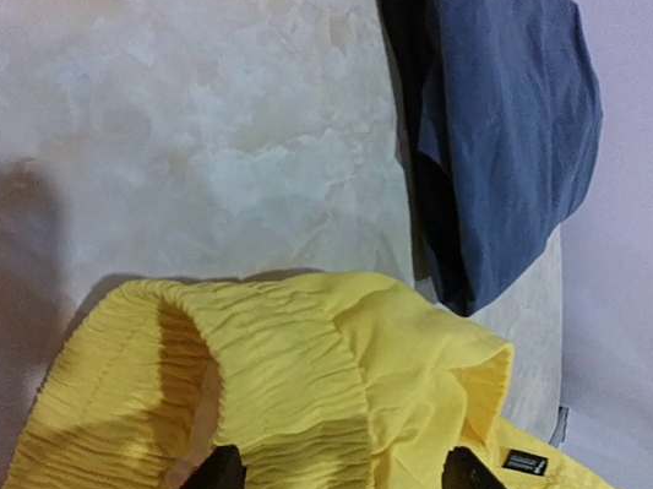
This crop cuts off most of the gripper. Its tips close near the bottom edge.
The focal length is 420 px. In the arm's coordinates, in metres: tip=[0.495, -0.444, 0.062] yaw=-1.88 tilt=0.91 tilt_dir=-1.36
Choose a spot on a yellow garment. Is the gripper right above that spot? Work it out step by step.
Yellow garment: at (353, 382)
Where the gripper would land: (292, 445)
Offset right in the picture ≈ 0.022 m
Offset up in the picture ≈ 0.014 m
Picture right, in the arm's axes = (cos(yaw), sin(yaw)) = (cos(-1.88), sin(-1.88)) = (-0.304, -0.953)
Picture up, in the arm's axes = (-sin(yaw), cos(yaw)) = (0.953, -0.304)
Move = offset right × picture right + offset up × picture up = 0.022 × (-0.304, -0.953) + 0.014 × (0.953, -0.304) = (0.007, -0.025) m
Goal = tip + move = (0.495, -0.444) + (0.007, -0.025) = (0.502, -0.469) m
Distance to move = √(0.007² + (-0.025)²) = 0.026 m
Lined up (within 0.02 m)? 0.026 ≥ 0.02, so no
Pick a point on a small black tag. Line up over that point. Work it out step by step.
Small black tag: at (520, 461)
Where the gripper would land: (292, 445)
Offset right in the picture ≈ 0.183 m
Offset up in the picture ≈ -0.089 m
Picture right, in the arm's axes = (cos(yaw), sin(yaw)) = (cos(-1.88), sin(-1.88)) = (-0.304, -0.953)
Picture up, in the arm's axes = (-sin(yaw), cos(yaw)) = (0.953, -0.304)
Move = offset right × picture right + offset up × picture up = 0.183 × (-0.304, -0.953) + (-0.089) × (0.953, -0.304) = (-0.140, -0.147) m
Goal = tip + move = (0.495, -0.444) + (-0.140, -0.147) = (0.355, -0.591) m
Distance to move = √((-0.140)² + (-0.147)²) = 0.203 m
Already lined up (within 0.02 m)? 0.203 ≥ 0.02, so no
